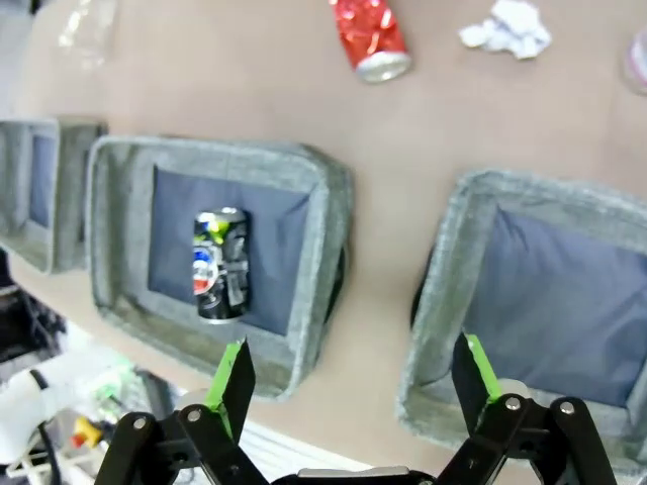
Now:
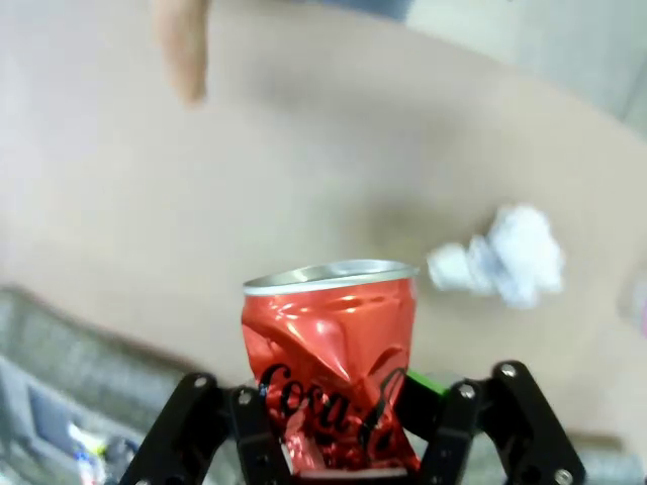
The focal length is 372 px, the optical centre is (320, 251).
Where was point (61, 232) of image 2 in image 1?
[211, 80]
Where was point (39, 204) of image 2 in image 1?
[193, 68]
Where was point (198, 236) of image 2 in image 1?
[316, 54]
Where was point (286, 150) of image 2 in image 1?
out of view
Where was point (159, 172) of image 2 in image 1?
[288, 24]
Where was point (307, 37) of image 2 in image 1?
out of view
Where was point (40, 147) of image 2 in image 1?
[195, 33]
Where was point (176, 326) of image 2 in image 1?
[300, 119]
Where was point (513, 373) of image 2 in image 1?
on the gripper
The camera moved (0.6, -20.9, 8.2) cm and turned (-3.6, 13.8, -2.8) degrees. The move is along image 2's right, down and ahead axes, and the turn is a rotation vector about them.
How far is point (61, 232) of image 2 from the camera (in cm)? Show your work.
Match in image 1: (211, 80)
Lens distortion: too large to triangulate
Depth: about 24.4 cm
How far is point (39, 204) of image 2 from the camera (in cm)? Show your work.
Match in image 1: (193, 68)
Lens distortion: too large to triangulate
Depth: about 24.2 cm
